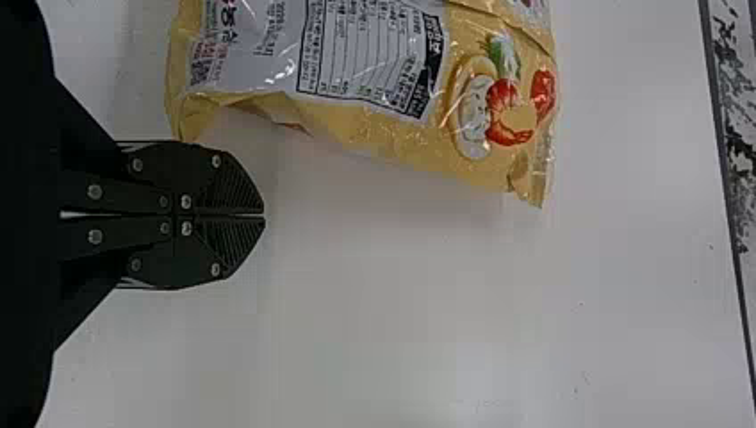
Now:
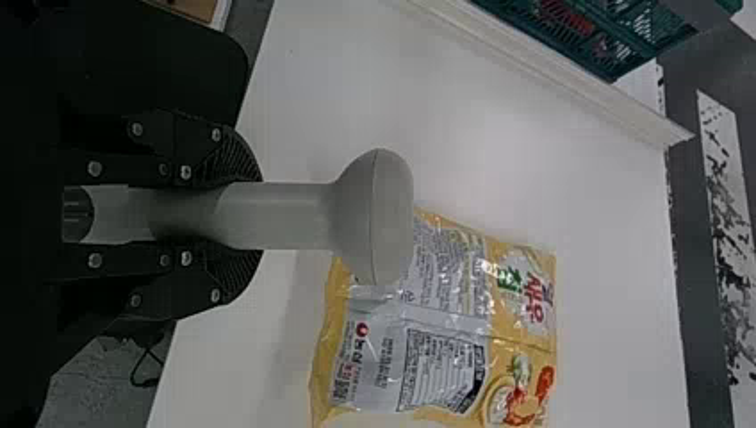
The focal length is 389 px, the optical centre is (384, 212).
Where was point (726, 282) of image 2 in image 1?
[735, 151]
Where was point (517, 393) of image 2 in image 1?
[502, 88]
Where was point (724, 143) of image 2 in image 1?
[732, 1]
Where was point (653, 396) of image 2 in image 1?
[685, 174]
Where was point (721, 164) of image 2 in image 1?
[728, 26]
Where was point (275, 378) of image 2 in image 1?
[115, 99]
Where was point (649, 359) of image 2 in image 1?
[678, 131]
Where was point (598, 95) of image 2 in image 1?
out of view
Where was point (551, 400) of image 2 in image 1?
[557, 167]
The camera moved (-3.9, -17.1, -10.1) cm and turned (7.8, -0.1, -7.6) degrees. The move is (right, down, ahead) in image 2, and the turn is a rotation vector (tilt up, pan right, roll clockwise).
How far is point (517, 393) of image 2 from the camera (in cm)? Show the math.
Match in image 1: (502, 88)
Lens distortion: small
Corrected for the turn = (502, 88) rotated by (-7.8, 0.1, 7.6) degrees = (511, 160)
Parallax in y = 160 - 393 = -233 px
Pixels from centre = 160 - 212 = -52 px
Depth = (focal length × move down - pixels from centre × move ahead) / parallax = (389 × (-17.1) - (-52) × (-10.1)) / (-233) = (-6651.9 - 525.2) / (-233) = -7177.1 / (-233) = 30.8 cm
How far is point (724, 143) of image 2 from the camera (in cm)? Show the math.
Match in image 1: (732, 1)
Lens distortion: small
Corrected for the turn = (732, 1) rotated by (-7.8, 0.1, 7.6) degrees = (735, 109)
Parallax in y = 109 - 143 = -34 px
Pixels from centre = 109 - 212 = -103 px
Depth = (focal length × move down - pixels from centre × move ahead) / parallax = (389 × (-17.1) - (-103) × (-10.1)) / (-34) = (-6651.9 - 1040.3) / (-34) = -7692.2 / (-34) = 226.2 cm
